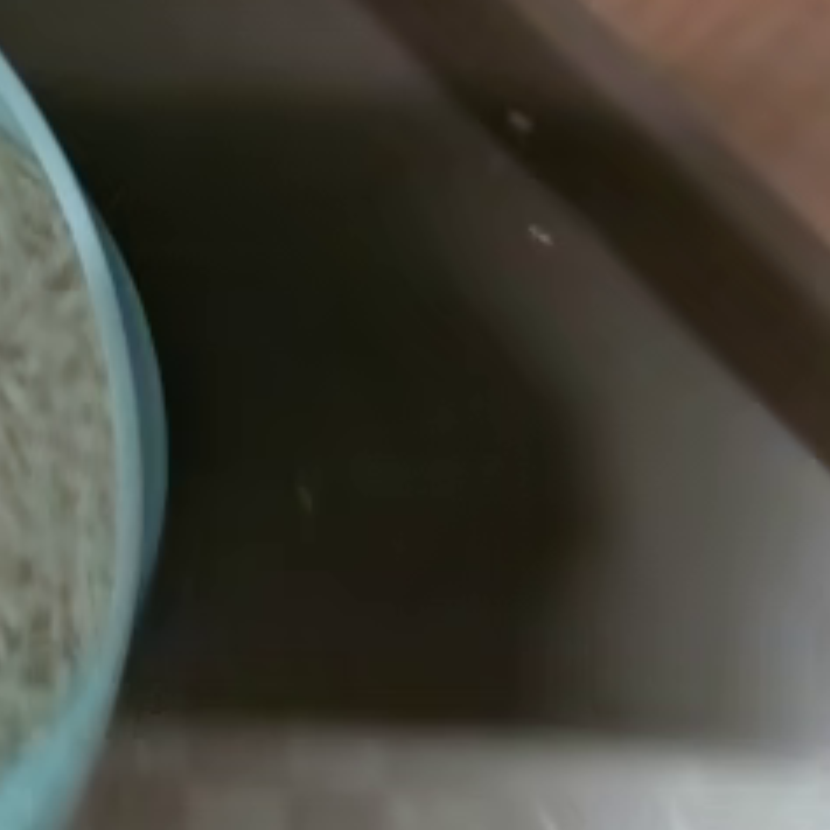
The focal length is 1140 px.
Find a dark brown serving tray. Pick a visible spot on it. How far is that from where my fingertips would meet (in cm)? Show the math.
Where the fingertips would meet: at (364, 765), depth ≈ 9.5 cm
Dark brown serving tray: at (474, 274), depth ≈ 13.5 cm
Ahead = object depth - fingertip depth = 13.5 - 9.5 = 4.0 cm
Right of the fingertips ≈ 1.3 cm
Down from the fingertips ≈ -4.4 cm
Total distance = √(ahead² + right² + down²) = √(4.0² + 1.3² + (-4.4)²) = 6.1 cm
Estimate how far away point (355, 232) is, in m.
0.137
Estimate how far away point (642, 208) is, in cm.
13.3
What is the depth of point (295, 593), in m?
0.138
